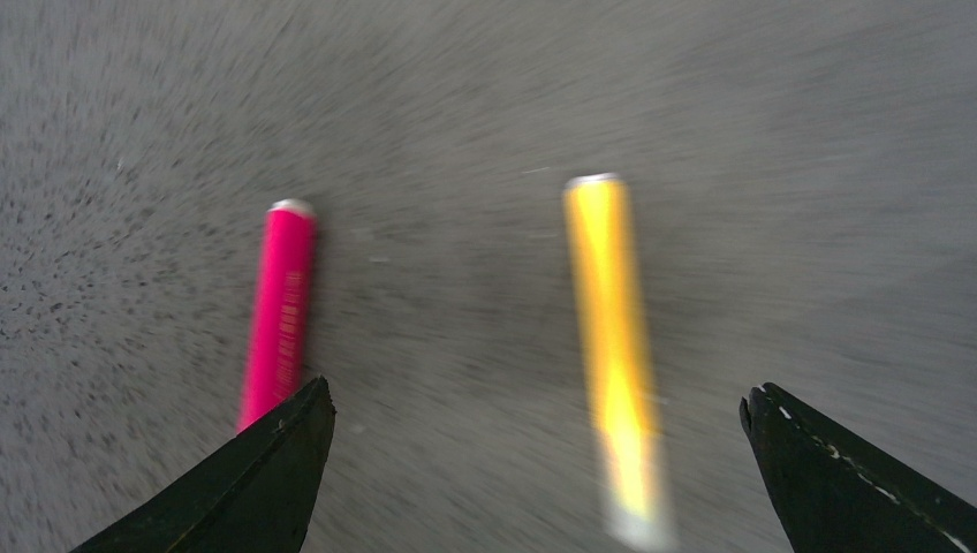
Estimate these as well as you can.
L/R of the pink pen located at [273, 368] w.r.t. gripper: left
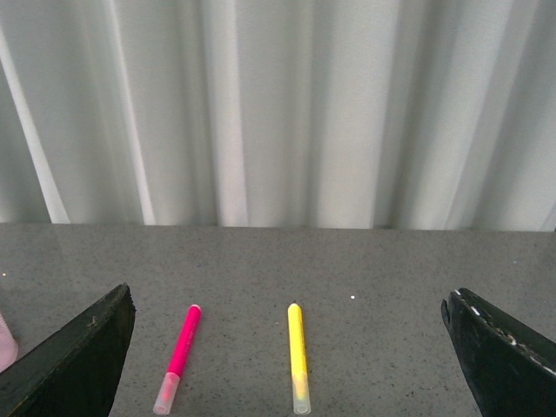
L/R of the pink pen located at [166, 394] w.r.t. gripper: left
